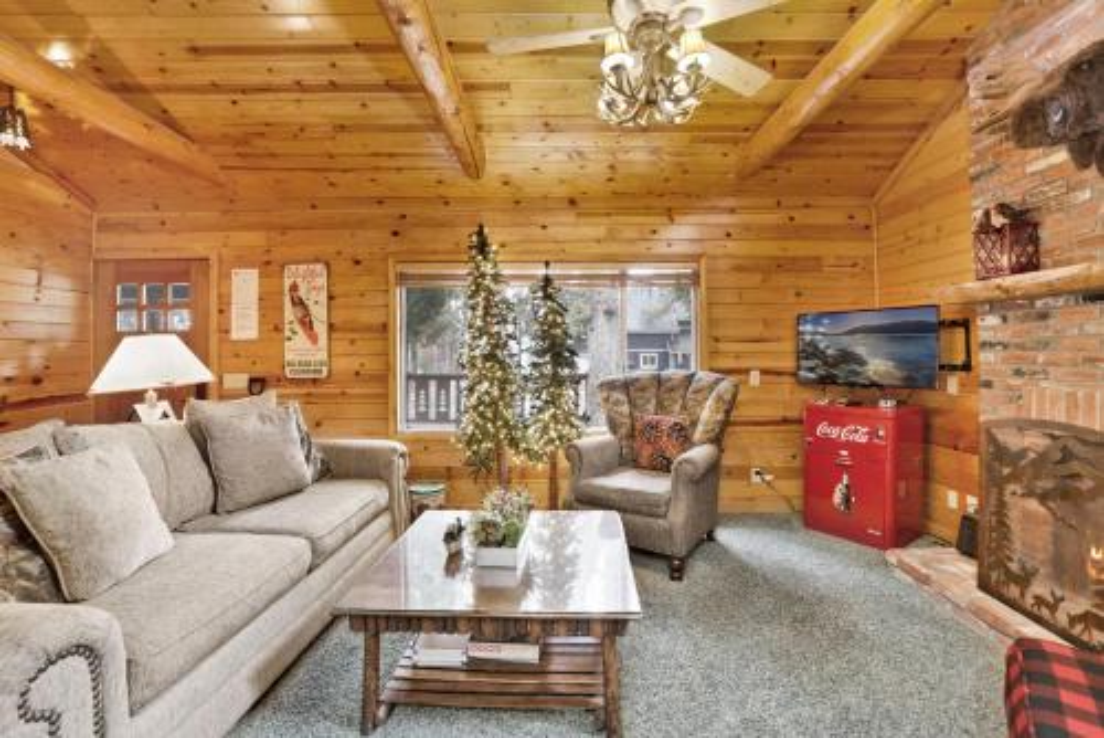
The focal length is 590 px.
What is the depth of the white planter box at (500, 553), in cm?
221.1
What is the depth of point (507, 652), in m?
2.117
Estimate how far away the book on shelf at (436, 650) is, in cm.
217.4
